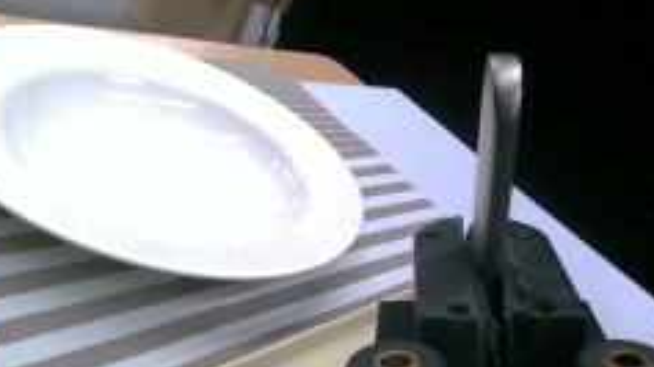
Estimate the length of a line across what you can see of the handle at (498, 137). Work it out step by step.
True span ≈ 3.4 cm
Opposite edges: (486, 285), (505, 54)
Span in the image = sqrt((505 - 486)^2 + (285 - 54)^2) = 232 px
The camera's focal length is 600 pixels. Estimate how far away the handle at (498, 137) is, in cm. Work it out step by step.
Distance = focal length * true span / span in the image = 600 * 3.4 / 232 = 8.8 cm
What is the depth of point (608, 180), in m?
1.131
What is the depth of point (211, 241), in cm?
30.4
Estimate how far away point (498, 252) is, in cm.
9.1
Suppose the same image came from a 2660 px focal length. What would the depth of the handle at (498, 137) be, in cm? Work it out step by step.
Distance = focal length * true span / span in the image = 2660 * 3.4 / 232 = 39.0 cm
